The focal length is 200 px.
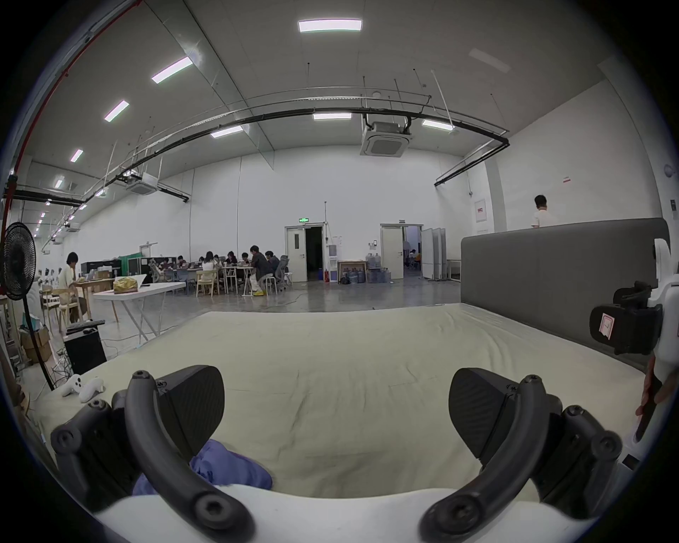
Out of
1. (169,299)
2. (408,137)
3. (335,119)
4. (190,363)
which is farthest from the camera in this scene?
(335,119)

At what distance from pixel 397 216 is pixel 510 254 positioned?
22.949 feet

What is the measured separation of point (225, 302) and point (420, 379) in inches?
181.83

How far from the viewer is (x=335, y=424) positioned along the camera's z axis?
1.221ft

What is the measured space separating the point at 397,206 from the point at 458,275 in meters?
3.760

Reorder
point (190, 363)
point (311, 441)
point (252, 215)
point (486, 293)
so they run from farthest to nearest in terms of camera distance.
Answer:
point (252, 215) > point (486, 293) > point (190, 363) > point (311, 441)

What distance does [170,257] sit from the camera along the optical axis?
669.6 cm

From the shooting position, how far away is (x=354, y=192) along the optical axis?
7272 millimetres

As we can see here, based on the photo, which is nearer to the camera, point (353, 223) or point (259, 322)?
point (259, 322)

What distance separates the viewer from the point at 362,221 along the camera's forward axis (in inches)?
290.26

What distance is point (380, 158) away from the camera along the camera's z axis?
23.545ft

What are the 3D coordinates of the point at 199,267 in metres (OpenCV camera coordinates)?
(-4.288, -0.158, 5.181)

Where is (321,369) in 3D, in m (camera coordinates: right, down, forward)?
(-0.061, 0.328, 0.627)

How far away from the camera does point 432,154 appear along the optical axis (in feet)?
23.670

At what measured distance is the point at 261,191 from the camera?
7070 mm

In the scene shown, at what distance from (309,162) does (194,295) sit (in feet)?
20.451

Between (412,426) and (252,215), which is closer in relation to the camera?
(412,426)

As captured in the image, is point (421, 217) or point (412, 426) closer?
point (412, 426)

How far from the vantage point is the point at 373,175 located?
23.758ft

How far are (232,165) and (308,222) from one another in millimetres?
4238

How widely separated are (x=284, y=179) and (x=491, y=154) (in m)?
7.158

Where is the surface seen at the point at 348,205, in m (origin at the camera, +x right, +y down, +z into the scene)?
(0.318, -2.516, 7.305)

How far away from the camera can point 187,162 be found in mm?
6036
